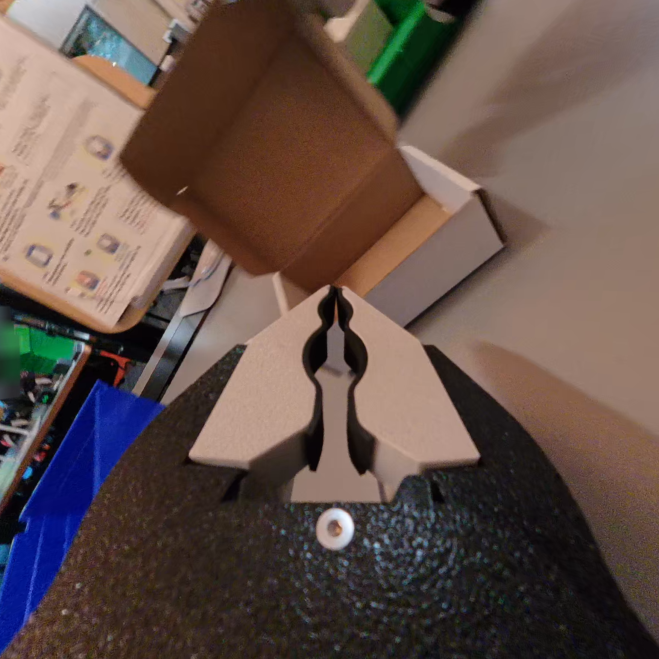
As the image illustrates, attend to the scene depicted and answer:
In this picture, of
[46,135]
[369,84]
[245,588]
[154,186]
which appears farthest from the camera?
[46,135]

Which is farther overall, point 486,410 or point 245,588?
point 486,410

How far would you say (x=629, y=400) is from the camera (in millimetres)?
133

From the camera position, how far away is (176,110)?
0.200 metres

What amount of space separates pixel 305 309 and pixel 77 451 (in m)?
0.509

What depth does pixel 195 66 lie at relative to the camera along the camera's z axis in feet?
0.611

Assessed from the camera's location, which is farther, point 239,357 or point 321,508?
point 239,357

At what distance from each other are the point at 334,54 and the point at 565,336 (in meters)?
0.216

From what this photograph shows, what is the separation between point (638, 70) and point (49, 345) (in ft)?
7.482

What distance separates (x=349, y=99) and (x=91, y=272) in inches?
17.34

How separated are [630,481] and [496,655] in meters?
0.137

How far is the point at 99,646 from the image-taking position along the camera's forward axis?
4.1 cm

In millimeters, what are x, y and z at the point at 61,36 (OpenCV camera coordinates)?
(-4328, -4754, 4877)

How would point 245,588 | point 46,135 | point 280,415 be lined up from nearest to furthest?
point 245,588, point 280,415, point 46,135

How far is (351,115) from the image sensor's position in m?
0.221

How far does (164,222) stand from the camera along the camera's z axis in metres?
0.447

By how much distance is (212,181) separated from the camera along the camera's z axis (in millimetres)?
243

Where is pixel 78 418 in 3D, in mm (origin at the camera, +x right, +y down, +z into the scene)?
(-343, 121, 427)

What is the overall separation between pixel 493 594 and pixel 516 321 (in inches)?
6.52

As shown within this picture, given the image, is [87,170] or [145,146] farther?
[87,170]

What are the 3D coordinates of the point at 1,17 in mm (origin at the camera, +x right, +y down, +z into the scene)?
(-420, -402, 388)

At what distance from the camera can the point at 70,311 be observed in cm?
45.9

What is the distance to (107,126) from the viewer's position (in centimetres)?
41.9
